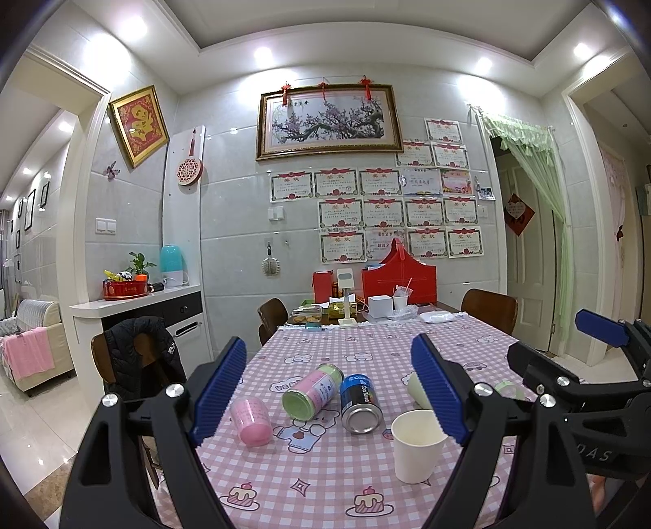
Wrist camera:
### If you measured from the camera, would the pink-green canister at (313,391) or the blue can at (360,403) be closer?
A: the blue can
B: the pink-green canister
A

### I'd like to know the distance between the blue can at (360,403) and the pink-green canister at (313,391).
A: 9.6 cm
B: 4.6 cm
A

### depth from camera for point (133,275)
A: 118.0 cm
B: 257.9 cm
A

### By what amount is point (329,182) deeper than point (373,403)?
A: 353.6 cm
B: 66.7 cm
C: 116.3 cm
D: 202.8 cm
C

### Does point (489,250) sit beyond the 400 cm mark from the camera?
A: No
B: Yes
A

### Tell me how far into the scene the pink cup at (252,421) sits, measured from the camera.
A: 9.4 cm
B: 17.4 cm
C: 32.2 cm
D: 59.8 cm
C

